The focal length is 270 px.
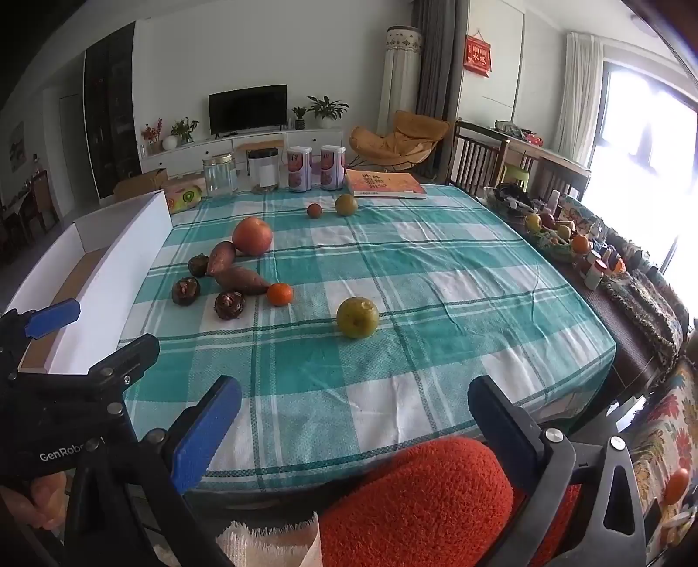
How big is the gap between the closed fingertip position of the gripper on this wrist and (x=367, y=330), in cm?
17.3

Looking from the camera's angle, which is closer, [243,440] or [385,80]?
[243,440]

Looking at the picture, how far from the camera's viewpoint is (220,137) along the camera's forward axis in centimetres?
228.4

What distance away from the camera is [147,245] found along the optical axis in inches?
15.21

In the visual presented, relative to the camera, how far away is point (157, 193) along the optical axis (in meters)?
0.431

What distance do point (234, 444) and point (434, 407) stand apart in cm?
20.4

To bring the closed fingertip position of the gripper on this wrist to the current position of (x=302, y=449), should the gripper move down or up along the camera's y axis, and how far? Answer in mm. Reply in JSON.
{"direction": "down", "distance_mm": 100}

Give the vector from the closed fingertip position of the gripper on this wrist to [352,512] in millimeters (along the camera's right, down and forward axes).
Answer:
(-2, 121, 24)

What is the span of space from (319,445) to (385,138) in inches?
97.83

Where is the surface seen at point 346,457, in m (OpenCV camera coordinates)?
(-0.006, 0.144, 0.215)

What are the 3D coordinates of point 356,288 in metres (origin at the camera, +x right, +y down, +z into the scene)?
(0.005, -0.017, 0.390)

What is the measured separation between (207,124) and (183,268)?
2863mm

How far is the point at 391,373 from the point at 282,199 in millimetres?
520

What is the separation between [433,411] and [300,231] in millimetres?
398

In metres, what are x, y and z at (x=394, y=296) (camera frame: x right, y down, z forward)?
(0.060, -0.005, 0.382)

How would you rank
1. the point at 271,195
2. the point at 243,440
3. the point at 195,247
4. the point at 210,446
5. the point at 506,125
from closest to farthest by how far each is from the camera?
the point at 210,446 → the point at 243,440 → the point at 195,247 → the point at 271,195 → the point at 506,125

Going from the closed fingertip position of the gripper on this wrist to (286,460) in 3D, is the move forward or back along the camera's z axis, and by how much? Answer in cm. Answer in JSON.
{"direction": "forward", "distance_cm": 7.7}

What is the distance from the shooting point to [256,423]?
0.750 ft

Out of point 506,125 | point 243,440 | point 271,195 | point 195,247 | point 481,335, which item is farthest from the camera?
point 506,125

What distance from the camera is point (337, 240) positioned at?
480 mm

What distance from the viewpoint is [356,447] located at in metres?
0.222

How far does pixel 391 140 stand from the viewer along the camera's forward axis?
6.779 ft

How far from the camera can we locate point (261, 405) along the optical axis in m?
0.242

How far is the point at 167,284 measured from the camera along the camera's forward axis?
37.0 cm

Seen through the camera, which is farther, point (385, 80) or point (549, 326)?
point (385, 80)

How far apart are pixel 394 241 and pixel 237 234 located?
0.928 ft

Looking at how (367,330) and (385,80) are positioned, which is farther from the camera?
(385,80)
